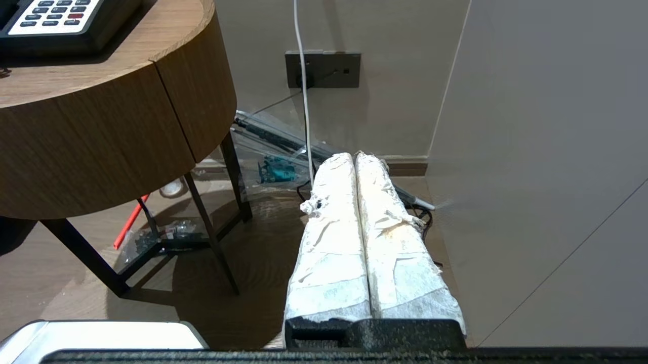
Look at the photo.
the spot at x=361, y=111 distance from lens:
32.9 inches.
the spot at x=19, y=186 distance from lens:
13.4 inches.
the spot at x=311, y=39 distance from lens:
27.5 inches.
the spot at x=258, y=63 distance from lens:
29.3 inches.
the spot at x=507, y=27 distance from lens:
20.1 inches.
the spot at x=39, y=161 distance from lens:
12.7 inches.
